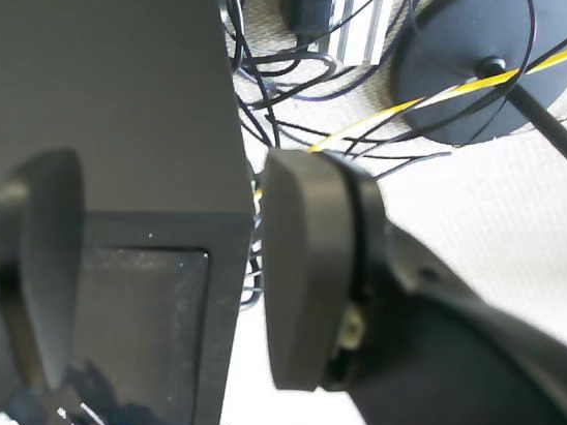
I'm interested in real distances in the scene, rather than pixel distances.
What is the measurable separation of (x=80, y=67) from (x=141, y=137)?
0.06 m

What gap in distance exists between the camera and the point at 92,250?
0.19m

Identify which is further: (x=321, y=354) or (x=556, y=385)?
(x=321, y=354)

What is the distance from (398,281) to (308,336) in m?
0.02

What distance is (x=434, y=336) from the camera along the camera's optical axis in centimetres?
8.1

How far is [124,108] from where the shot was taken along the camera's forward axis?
0.738 feet

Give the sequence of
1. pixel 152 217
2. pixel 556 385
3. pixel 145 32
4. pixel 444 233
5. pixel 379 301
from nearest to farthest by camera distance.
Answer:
pixel 556 385 < pixel 379 301 < pixel 152 217 < pixel 145 32 < pixel 444 233

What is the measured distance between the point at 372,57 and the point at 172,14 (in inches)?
15.20

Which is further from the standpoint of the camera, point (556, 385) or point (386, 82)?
point (386, 82)

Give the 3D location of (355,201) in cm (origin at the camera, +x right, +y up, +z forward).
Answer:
(1.1, 0.2, 9.0)

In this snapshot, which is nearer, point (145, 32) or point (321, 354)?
point (321, 354)

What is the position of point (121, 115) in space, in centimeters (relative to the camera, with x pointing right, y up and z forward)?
(-6.6, 4.0, 22.1)

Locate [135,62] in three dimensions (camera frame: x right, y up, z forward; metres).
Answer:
(-0.069, 0.069, 0.253)

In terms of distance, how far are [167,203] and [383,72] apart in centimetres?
55.9

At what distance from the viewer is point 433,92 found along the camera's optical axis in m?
0.70

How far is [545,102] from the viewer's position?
29.57 inches

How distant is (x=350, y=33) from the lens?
2.012 feet

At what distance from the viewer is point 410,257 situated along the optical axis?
0.301ft

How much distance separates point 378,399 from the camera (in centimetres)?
9.4

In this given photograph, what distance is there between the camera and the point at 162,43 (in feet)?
0.88

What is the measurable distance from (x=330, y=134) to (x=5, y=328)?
66.5cm

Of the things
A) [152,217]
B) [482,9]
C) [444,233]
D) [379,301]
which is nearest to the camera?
[379,301]

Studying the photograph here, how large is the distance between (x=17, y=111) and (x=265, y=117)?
50.0cm
